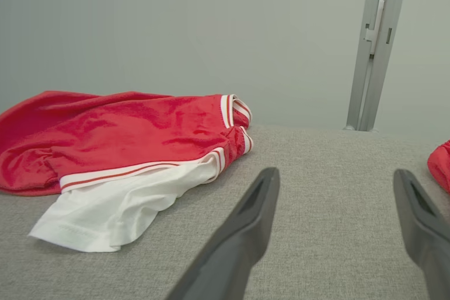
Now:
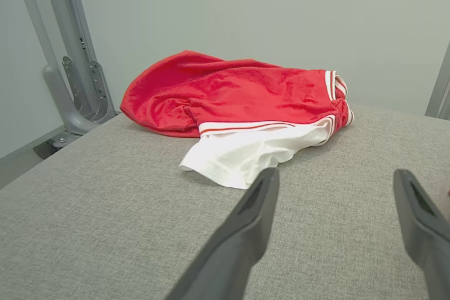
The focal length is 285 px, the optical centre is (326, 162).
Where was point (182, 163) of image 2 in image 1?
[31, 232]
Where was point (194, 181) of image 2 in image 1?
[50, 251]
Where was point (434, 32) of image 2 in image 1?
[341, 44]
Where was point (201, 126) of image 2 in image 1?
[62, 180]
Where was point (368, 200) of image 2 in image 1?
hidden
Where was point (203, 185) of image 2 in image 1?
[61, 255]
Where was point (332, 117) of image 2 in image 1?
[219, 149]
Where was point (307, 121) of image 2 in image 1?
[194, 157]
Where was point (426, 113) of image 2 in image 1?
[347, 125]
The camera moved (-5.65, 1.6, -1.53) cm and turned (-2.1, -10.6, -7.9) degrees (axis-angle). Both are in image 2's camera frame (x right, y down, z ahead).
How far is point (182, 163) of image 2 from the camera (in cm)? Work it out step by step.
In image 1: (31, 232)
Lens distortion: too large to triangulate
Depth by eye ≈ 26.0 cm
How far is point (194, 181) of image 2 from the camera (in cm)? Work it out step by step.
In image 1: (50, 251)
Lens distortion: too large to triangulate
Depth by eye ≈ 26.5 cm
